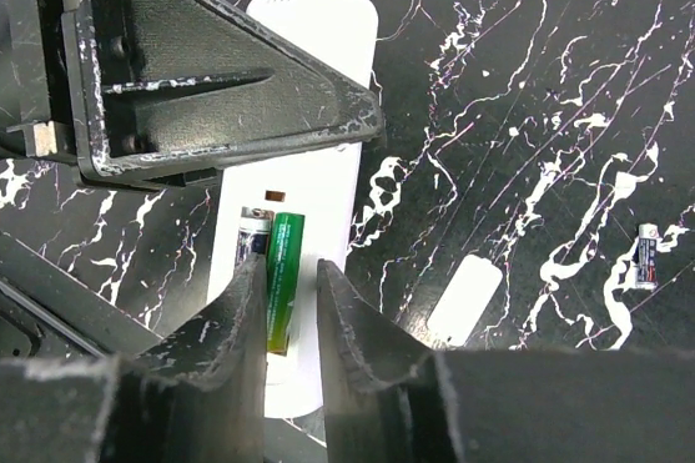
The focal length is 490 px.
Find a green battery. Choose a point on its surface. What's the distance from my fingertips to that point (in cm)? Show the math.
Where the fingertips would meet: pixel (294, 275), depth: about 14.9 cm
Green battery: pixel (288, 225), depth: about 15.2 cm
Ahead = object depth - fingertip depth = 15.2 - 14.9 = 0.3 cm
Right of the fingertips: about -0.2 cm
Down from the fingertips: about -1.5 cm
Total distance = sqrt(ahead^2 + right^2 + down^2) = sqrt(0.3^2 + (-0.2)^2 + (-1.5)^2) = 1.5 cm
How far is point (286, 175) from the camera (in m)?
0.155
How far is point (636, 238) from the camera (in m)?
0.320
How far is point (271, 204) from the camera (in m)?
0.156
